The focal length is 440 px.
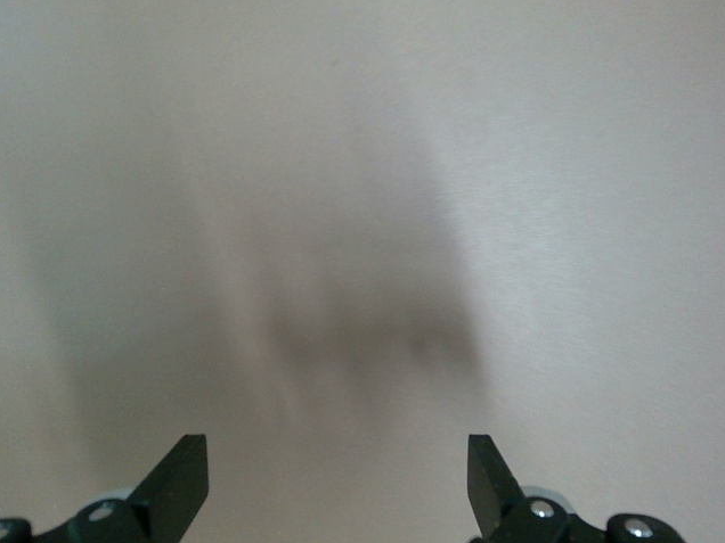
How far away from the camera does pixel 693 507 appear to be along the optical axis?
0.754ft

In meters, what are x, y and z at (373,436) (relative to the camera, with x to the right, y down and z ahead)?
(0.006, 0.097, 0.257)

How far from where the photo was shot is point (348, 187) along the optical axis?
25.3cm

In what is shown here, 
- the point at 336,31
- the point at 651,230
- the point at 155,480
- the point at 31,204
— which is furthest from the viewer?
the point at 31,204

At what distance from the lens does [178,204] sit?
27.1 centimetres

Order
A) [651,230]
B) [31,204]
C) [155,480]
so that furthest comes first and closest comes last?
[31,204] → [651,230] → [155,480]

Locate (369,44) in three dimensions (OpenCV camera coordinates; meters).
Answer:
(0.004, -0.127, 0.247)

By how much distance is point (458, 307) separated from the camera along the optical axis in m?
0.246

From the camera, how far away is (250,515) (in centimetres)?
27.3

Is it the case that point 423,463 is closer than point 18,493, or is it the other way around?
point 423,463

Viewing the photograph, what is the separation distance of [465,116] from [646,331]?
0.150 meters

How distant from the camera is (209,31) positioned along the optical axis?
262 mm

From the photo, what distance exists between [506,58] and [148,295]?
0.251 meters

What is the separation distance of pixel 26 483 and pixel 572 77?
424mm

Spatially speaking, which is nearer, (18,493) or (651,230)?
(651,230)

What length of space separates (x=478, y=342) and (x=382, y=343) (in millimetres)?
54

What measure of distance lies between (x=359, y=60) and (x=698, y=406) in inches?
10.24

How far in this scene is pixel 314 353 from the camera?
0.855 feet

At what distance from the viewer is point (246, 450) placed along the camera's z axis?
0.271 meters

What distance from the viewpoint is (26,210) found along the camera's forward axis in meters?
0.288

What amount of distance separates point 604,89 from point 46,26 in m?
0.333

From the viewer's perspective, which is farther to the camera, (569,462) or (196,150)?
(196,150)

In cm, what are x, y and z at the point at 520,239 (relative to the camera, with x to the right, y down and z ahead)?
(8.5, -1.7, 23.8)
